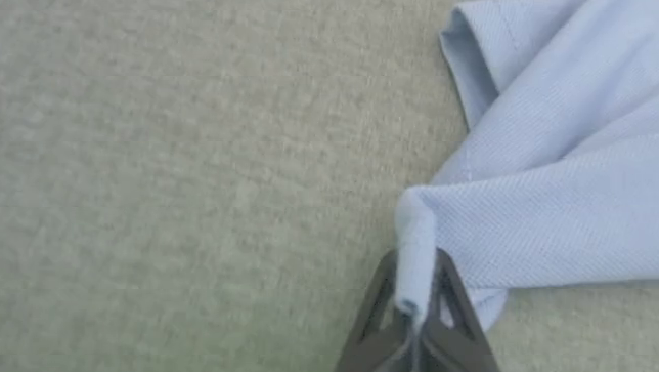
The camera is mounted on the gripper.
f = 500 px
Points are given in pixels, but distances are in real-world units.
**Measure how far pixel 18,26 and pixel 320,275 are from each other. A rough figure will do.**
10 centimeters

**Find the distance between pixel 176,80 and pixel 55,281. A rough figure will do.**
6 centimeters

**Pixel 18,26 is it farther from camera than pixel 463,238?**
Yep

